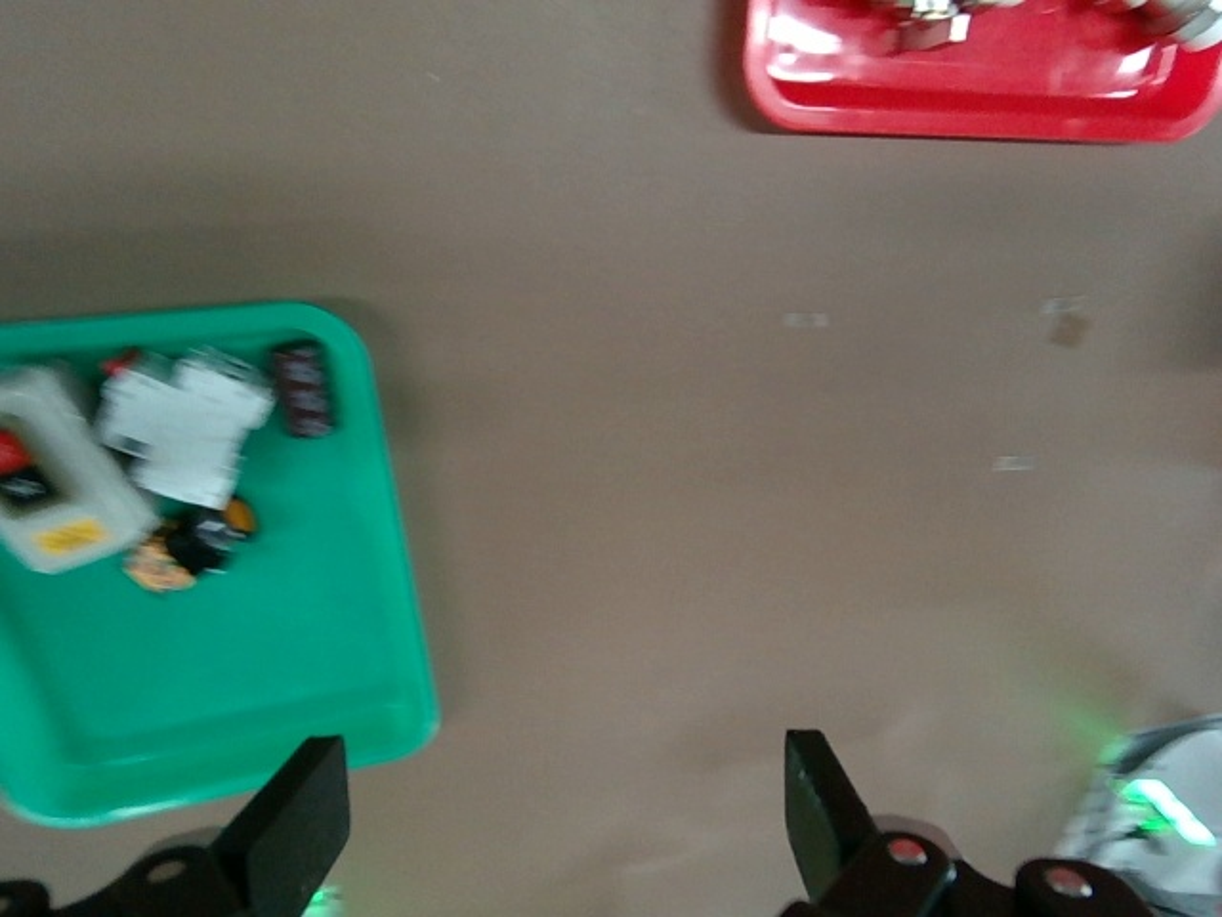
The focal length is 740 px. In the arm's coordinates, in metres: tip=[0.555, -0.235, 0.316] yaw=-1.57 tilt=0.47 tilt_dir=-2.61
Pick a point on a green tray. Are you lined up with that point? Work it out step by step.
Green tray: pixel (231, 690)
Spot straight below the gripper: (464, 328)
Offset right in the image ≈ -0.185 m
Offset up in the image ≈ -0.236 m
Image right, in the arm's axes = (cos(yaw), sin(yaw)) = (cos(-1.57), sin(-1.57)) = (0.001, -1.000)
Image up, in the arm's axes = (-sin(yaw), cos(yaw)) = (1.000, 0.001)
Move = offset right * image right + offset up * image up = -0.185 * (0.001, -1.000) + (-0.236) * (1.000, 0.001) = (-0.236, 0.185) m
Target = tip + move = (0.555, -0.235) + (-0.236, 0.185) = (0.319, -0.050) m
Length of the move = sqrt((-0.236)^2 + 0.185^2) = 0.300 m
Lined up (within 0.02 m)? 0.300 >= 0.02, so no
